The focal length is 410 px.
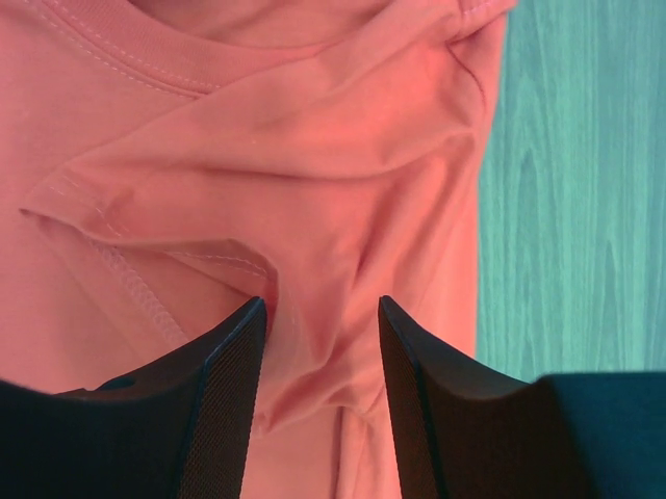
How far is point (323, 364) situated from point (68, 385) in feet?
0.344

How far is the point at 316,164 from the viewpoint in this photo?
0.601 ft

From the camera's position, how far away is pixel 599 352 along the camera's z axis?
0.280m

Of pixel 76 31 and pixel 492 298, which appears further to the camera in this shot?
pixel 492 298

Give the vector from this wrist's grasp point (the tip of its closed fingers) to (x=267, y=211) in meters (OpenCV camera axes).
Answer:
(-0.025, -0.037, 0.034)

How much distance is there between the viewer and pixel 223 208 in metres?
0.175

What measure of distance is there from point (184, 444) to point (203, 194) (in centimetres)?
11.9

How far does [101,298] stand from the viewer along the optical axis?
0.527 ft

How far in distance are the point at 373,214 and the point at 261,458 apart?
12.9 centimetres

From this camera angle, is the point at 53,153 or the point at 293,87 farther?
the point at 293,87

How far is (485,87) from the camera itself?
18.3 centimetres

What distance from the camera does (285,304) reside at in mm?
183

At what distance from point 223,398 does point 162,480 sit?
2.9cm

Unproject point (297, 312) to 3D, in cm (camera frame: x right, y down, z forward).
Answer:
(-1.7, 2.6, 18.3)

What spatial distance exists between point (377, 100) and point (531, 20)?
11.6 cm

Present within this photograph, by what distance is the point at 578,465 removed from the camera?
3.2 centimetres

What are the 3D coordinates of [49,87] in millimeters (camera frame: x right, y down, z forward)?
(-105, -61, 149)

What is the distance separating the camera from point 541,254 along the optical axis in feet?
0.819

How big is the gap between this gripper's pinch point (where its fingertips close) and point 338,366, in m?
0.056

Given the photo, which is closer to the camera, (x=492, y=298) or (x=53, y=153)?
(x=53, y=153)

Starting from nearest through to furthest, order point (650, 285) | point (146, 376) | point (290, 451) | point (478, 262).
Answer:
1. point (146, 376)
2. point (290, 451)
3. point (478, 262)
4. point (650, 285)

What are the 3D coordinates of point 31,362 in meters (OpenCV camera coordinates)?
(-0.118, 0.043, 0.158)

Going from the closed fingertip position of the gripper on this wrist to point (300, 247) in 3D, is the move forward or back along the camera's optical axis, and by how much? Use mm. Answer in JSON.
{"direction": "forward", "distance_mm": 40}

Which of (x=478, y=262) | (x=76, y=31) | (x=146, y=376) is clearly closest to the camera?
(x=146, y=376)

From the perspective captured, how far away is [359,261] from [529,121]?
13.3cm

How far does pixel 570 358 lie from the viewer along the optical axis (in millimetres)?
270

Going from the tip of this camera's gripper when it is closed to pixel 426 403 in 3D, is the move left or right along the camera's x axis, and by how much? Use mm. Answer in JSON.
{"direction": "right", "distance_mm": 21}
